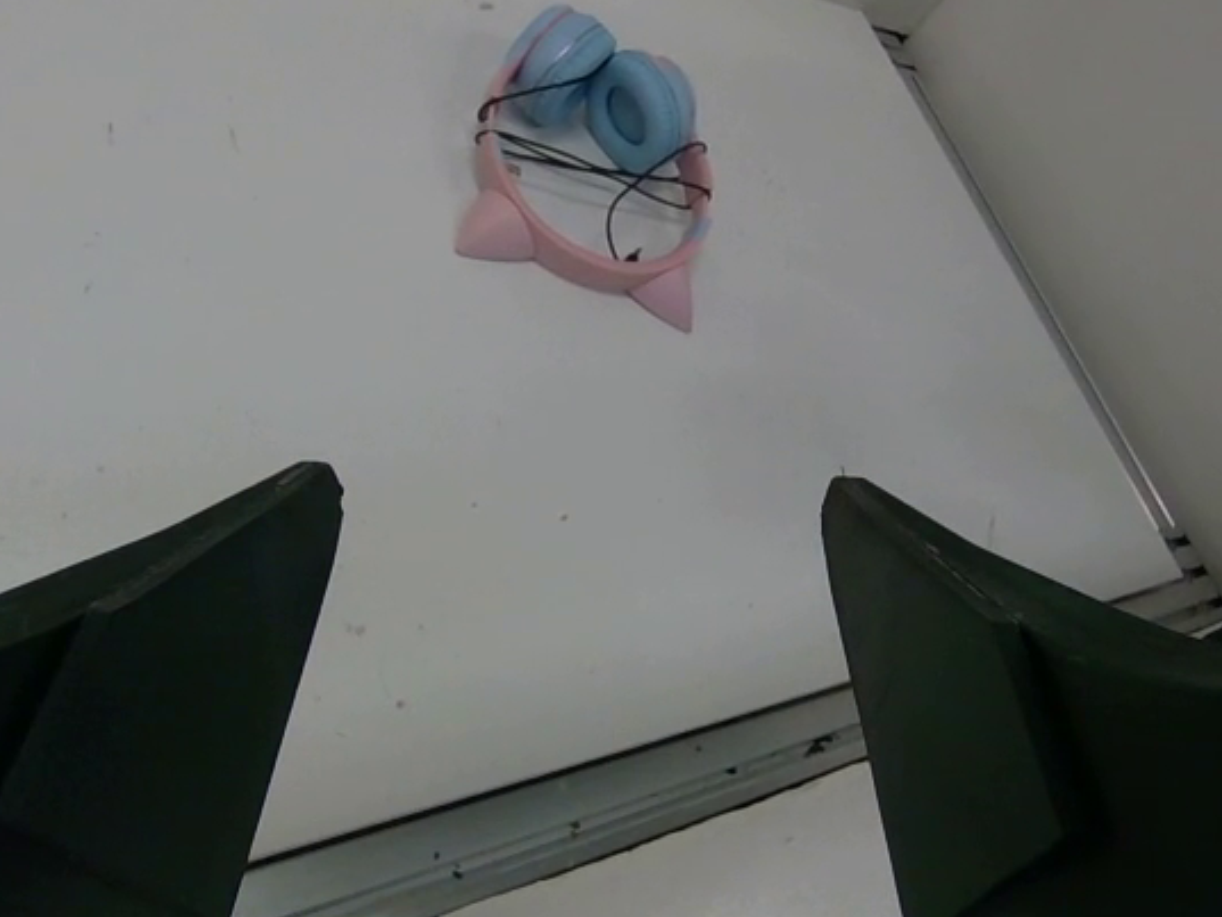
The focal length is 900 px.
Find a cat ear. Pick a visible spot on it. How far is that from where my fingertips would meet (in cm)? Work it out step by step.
Where the fingertips would meet: pixel (575, 486), depth ≈ 14.9 cm
Cat ear: pixel (492, 230), depth ≈ 56.0 cm
Ahead = object depth - fingertip depth = 56.0 - 14.9 = 41.1 cm
Right of the fingertips ≈ -6.9 cm
Down from the fingertips ≈ -11.4 cm
Straight-line distance = √(ahead² + right² + down²) = √(41.1² + (-6.9)² + (-11.4)²) = 43.2 cm
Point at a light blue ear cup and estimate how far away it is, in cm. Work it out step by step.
Position in the image: (640, 98)
Edge pixels: (602, 71), (678, 147)
Span in pixels = √((678 - 602)² + (147 - 71)²) = 107 px
Actual span ≈ 7.6 cm
Depth = focal length × actual span / span in pixels = 900 × 7.6 / 107 = 63.9 cm
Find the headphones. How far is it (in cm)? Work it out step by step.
Position in the image: (563, 69)
Edge pixels: (478, 118), (711, 197)
Span in pixels = √((711 - 478)² + (197 - 118)²) = 246 px
Actual span ≈ 17.9 cm
Depth = focal length × actual span / span in pixels = 900 × 17.9 / 246 = 65.5 cm
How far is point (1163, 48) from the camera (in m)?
0.855
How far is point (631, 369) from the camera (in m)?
0.576
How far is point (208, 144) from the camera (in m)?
0.506
